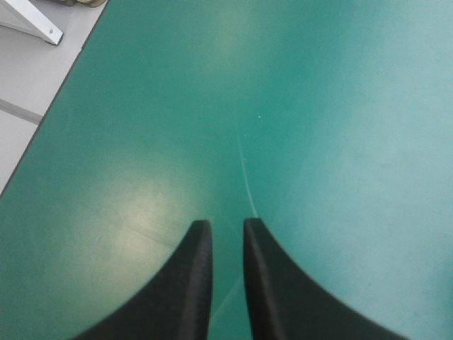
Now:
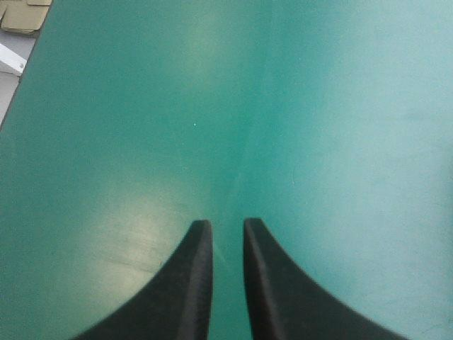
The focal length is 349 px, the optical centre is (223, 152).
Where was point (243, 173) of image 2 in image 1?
[304, 177]
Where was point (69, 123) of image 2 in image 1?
[129, 100]
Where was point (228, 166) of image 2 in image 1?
[289, 167]
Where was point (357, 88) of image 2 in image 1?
[436, 106]
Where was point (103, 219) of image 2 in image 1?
[154, 202]
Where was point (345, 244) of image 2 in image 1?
[405, 265]
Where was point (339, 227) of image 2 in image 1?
[400, 246]
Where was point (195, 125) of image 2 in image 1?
[259, 120]
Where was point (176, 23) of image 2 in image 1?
[251, 13]
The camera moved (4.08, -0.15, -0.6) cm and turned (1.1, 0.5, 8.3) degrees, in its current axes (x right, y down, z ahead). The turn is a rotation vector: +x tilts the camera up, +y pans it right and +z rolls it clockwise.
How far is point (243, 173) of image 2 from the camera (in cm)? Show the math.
Same point in image 1: (304, 177)
Lens distortion: small
Corrected for the turn = (304, 177) rotated by (-1.1, -0.5, -8.3) degrees = (304, 172)
Parallax in x = 304 − 243 = 61 px
Pixels from centre = 304 − 223 = 81 px
Depth = (focal length × move right − pixels from centre × move ahead) ÷ parallax = (349 × 4.08 − 81 × (-0.6)) ÷ 61 = (1423.92 − (-48.6)) ÷ 61 = 1472.52 ÷ 61 = 24.1 cm
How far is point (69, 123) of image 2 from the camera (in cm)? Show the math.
Same point in image 1: (129, 100)
Lens distortion: small
Corrected for the turn = (129, 100) rotated by (-1.1, -0.5, -8.3) degrees = (120, 121)
Parallax in x = 120 − 69 = 51 px
Pixels from centre = 120 − 223 = -103 px
Depth = (focal length × move right − pixels from centre × move ahead) ÷ parallax = (349 × 4.08 − (-103) × (-0.6)) ÷ 51 = (1423.92 − 61.8) ÷ 51 = 1362.12 ÷ 51 = 26.7 cm
